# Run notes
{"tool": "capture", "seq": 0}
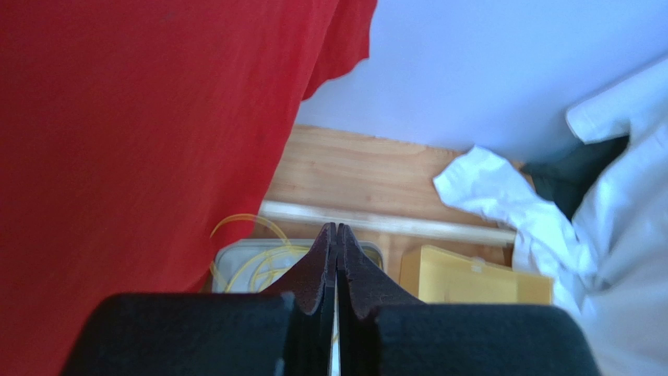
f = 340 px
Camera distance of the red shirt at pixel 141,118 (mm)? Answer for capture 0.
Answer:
107
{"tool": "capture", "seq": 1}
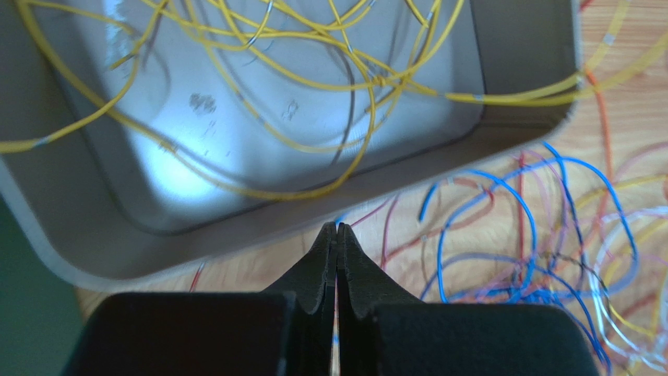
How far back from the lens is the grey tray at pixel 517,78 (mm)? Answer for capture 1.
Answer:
157
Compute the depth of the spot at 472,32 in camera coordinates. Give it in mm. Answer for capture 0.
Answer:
318
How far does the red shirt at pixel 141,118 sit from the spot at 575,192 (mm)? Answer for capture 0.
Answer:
565
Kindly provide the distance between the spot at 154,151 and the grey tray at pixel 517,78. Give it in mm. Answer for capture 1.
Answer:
169
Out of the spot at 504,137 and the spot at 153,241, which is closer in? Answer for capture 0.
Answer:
spot at 153,241
